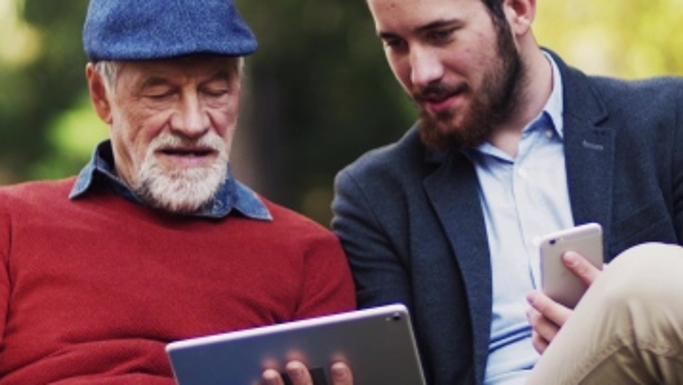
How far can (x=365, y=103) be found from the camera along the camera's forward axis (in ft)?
48.8

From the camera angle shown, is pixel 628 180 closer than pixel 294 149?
Yes

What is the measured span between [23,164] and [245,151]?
9.51ft

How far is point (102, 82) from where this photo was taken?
13.4 feet

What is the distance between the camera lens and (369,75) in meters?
14.7

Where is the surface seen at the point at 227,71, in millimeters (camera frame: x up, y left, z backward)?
(269, 252, -3988)

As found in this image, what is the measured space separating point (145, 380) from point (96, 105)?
2.39ft

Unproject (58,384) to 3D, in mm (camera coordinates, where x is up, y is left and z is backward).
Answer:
(-403, 595, -3777)

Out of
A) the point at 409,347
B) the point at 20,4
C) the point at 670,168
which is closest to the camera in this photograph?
the point at 409,347

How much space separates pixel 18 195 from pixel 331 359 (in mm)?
999

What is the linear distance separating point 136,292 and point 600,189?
3.44 feet

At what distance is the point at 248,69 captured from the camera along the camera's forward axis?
13544 mm

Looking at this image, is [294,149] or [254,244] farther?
[294,149]

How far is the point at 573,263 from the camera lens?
3.52 m

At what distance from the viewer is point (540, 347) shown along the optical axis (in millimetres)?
3612

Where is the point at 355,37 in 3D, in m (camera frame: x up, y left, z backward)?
(1.26, -0.12, -14.55)

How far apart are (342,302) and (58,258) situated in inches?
25.1

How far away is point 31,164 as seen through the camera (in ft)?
49.1

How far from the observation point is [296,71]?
15.1m

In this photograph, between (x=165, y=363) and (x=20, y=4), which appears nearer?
(x=165, y=363)

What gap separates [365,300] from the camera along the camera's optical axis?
4.10 m

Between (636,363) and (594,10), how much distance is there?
6.84 meters

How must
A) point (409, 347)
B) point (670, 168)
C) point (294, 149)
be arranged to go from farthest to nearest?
point (294, 149)
point (670, 168)
point (409, 347)
